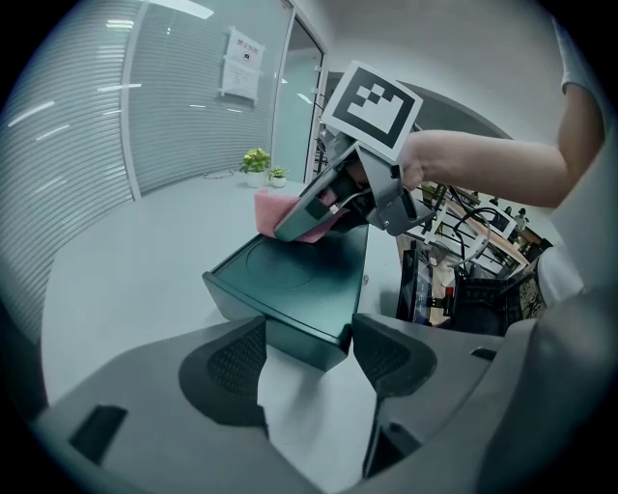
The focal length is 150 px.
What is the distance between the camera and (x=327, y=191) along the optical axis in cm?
12.7

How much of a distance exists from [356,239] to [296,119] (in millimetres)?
1811

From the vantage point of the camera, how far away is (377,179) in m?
0.098

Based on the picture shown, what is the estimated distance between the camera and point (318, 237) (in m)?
0.174

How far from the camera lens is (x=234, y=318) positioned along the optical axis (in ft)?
0.432

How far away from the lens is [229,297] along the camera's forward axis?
10.5 cm

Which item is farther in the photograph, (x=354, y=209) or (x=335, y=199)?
(x=354, y=209)

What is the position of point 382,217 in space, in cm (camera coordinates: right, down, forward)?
(7.5, -2.9, 13.6)

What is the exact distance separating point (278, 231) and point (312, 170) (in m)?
2.192

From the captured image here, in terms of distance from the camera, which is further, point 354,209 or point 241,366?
point 354,209

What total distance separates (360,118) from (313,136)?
2145 millimetres

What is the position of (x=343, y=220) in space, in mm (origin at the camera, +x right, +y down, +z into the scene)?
(45, -34, 184)

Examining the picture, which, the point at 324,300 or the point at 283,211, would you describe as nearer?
the point at 324,300

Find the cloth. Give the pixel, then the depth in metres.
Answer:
[278, 211], 0.158 metres

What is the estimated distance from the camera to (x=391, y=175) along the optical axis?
96 mm

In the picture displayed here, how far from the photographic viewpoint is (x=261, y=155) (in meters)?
0.492

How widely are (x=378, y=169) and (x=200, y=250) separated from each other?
0.953ft

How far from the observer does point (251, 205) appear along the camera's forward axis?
1.341 feet
